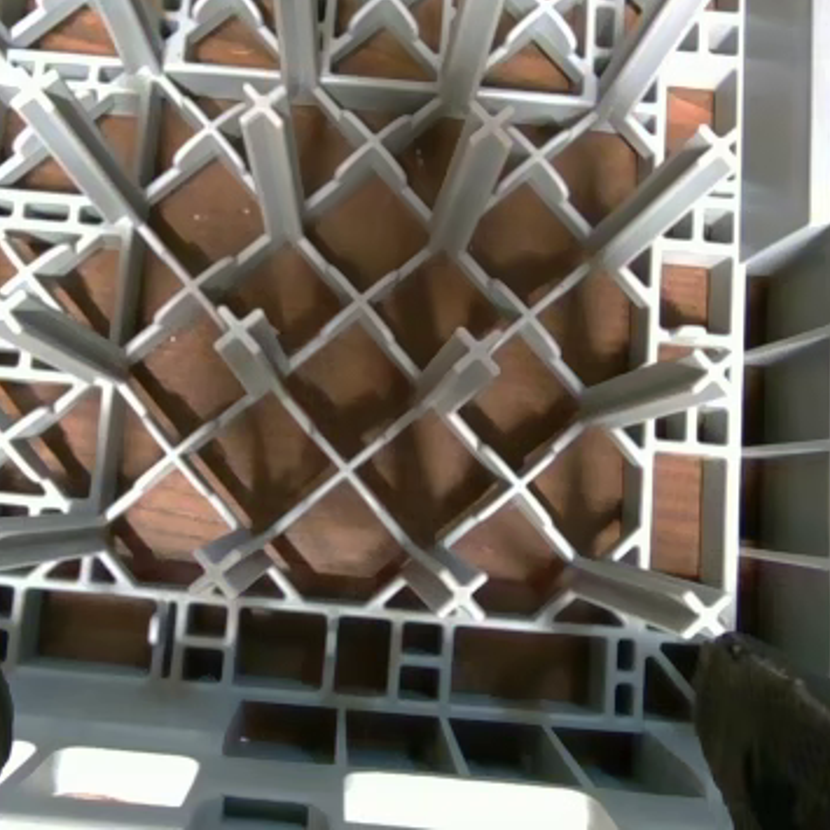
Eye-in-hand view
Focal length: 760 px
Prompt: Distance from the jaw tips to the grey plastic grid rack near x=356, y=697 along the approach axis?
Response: 10.3 cm

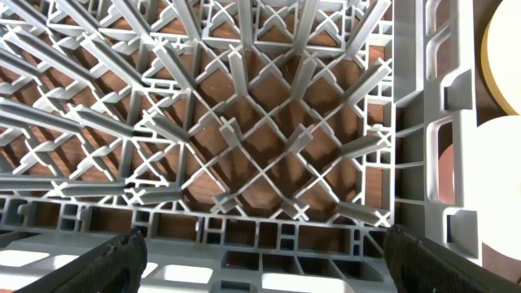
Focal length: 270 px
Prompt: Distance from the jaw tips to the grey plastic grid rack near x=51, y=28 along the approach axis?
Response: 23.1 cm

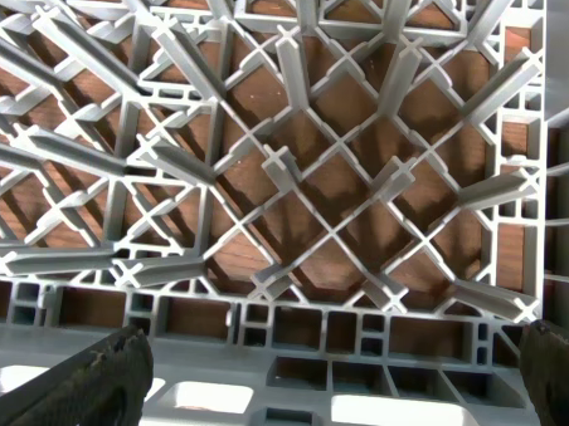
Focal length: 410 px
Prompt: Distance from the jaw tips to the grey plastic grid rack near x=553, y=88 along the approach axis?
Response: 17.9 cm

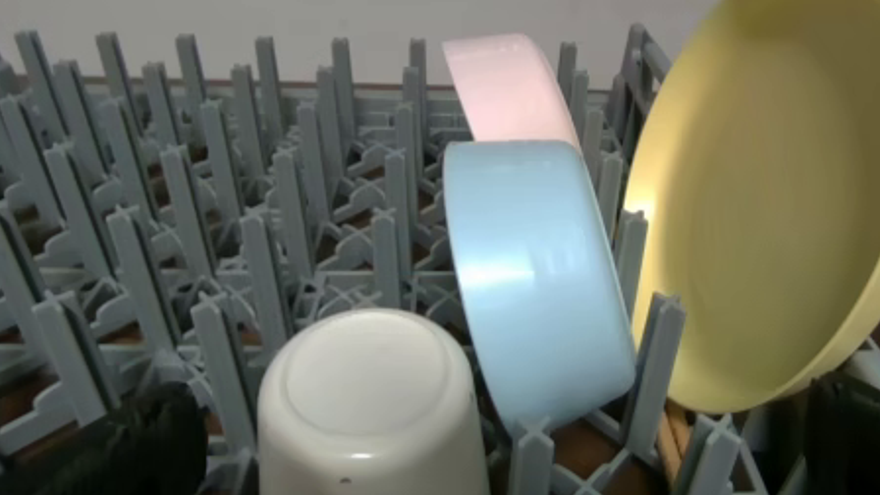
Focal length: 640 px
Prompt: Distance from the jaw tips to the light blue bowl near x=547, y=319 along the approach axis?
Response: 8.7 cm

